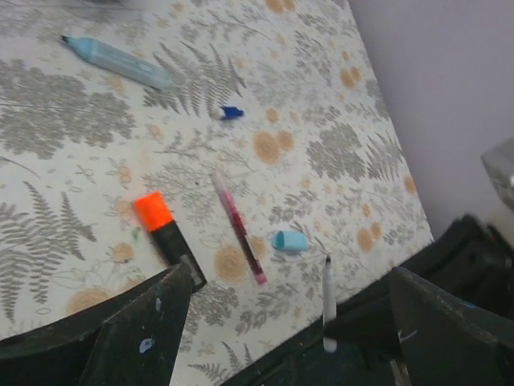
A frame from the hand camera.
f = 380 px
### To slide the light blue pen at <96, 53> away from the thin magenta pen at <222, 189>, which way should I push it, left or right, from the camera's view?
left

### With the origin at the thin magenta pen at <222, 189> and x increasing to the left in the image, is the light blue pen at <96, 53>'s x coordinate positive or negative?
positive

